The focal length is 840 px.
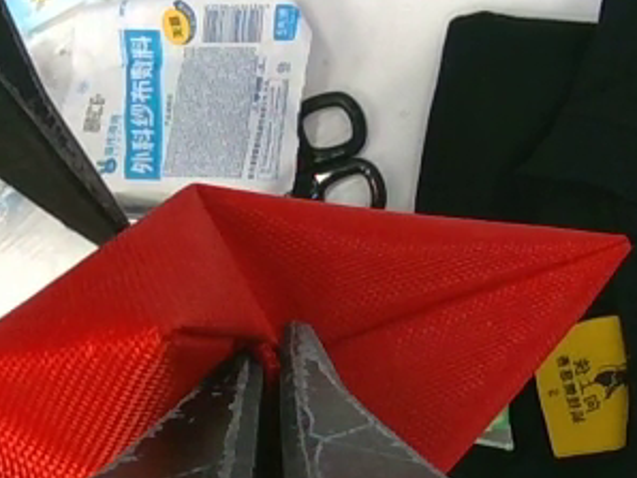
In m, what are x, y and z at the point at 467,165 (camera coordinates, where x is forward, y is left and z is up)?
(0.331, -0.058, 0.029)

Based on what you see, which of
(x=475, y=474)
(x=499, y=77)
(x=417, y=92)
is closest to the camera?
(x=475, y=474)

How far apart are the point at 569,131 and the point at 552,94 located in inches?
0.82

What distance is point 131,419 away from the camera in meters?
0.129

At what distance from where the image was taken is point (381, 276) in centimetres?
15.5

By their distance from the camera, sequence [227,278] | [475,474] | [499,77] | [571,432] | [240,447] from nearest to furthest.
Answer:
[240,447]
[227,278]
[571,432]
[475,474]
[499,77]

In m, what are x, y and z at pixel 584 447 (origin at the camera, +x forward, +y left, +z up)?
(0.284, -0.089, -0.070)

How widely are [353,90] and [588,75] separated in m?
0.099

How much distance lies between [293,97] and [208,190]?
7.93 inches

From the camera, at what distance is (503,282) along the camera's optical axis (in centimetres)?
16.4

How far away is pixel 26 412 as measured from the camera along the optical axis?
0.444 ft

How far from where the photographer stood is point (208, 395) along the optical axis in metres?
0.105

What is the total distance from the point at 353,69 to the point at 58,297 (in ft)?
0.795

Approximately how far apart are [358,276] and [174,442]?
70 millimetres

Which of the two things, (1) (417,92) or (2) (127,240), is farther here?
(1) (417,92)

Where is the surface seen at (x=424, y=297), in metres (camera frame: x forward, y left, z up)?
(0.157, -0.020, -0.011)

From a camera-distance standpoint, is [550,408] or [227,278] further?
[550,408]

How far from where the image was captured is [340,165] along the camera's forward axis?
35.7cm

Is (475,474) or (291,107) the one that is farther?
(291,107)

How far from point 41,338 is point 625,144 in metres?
0.235

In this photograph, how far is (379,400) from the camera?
15.0cm

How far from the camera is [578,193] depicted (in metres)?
0.311

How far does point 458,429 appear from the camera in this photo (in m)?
0.159
